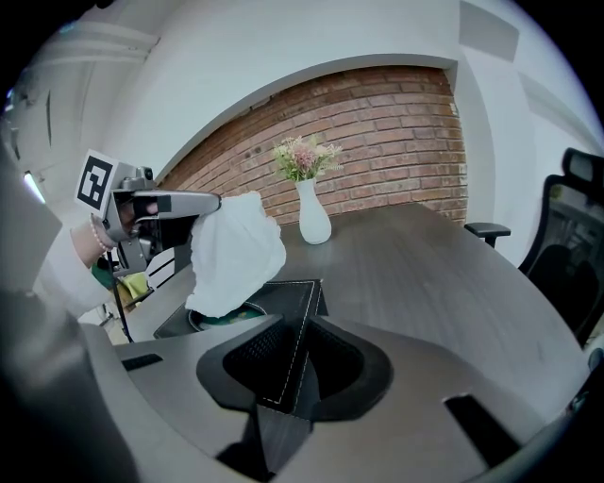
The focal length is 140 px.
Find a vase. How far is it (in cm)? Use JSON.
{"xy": [312, 218], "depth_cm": 43.8}
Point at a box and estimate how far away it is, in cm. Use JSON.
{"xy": [278, 300], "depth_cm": 14.1}
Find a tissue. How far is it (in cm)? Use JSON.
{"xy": [234, 250], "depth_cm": 15.3}
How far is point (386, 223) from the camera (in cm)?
46.1
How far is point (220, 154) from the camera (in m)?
0.710
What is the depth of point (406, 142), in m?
0.468
